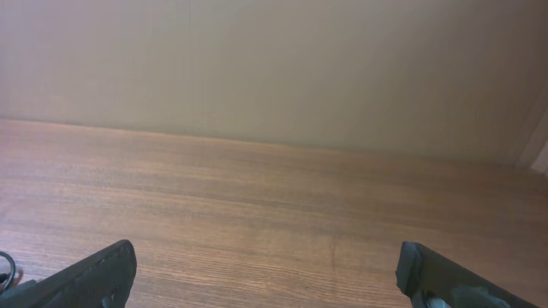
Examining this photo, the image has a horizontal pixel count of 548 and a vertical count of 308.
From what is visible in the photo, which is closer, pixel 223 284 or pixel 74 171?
pixel 223 284

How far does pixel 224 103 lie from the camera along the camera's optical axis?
0.618 m

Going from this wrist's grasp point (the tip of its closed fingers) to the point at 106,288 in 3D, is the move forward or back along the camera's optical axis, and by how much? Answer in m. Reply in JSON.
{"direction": "back", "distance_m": 0.017}

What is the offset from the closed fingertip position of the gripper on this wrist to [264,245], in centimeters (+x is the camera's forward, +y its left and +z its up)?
(25.2, 0.9, -8.1)

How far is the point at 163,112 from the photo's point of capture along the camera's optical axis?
0.639 meters

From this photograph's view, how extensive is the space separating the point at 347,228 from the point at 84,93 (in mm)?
640

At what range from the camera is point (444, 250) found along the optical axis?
0.360 metres

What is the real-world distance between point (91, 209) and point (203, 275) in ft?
0.679

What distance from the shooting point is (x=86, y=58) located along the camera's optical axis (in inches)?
23.65

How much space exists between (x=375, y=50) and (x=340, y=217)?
34.7 centimetres

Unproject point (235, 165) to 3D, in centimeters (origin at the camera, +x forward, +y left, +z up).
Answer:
(52.8, 6.8, -2.3)

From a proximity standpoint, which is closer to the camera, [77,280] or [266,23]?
[77,280]

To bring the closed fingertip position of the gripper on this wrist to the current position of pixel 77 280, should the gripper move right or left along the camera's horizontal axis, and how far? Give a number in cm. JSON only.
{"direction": "left", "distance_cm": 4.6}

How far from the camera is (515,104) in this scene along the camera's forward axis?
56.2cm

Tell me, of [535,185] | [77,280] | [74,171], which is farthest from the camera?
[535,185]

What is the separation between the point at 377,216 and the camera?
0.415m

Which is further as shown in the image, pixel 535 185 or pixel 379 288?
pixel 535 185

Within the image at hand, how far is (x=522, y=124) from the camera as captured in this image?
1.892ft

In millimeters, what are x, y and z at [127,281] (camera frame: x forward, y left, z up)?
(89, 46, -41)

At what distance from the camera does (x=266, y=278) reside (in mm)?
304

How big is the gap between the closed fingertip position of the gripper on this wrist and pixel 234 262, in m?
0.248

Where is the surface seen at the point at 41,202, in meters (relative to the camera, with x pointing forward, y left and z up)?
(0.394, 0.329, -0.070)

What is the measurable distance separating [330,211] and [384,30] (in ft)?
1.206

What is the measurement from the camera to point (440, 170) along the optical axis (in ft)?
1.856

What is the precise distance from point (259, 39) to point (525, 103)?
556 millimetres

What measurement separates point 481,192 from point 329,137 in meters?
0.302

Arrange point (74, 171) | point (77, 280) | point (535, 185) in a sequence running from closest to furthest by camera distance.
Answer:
point (77, 280) → point (74, 171) → point (535, 185)
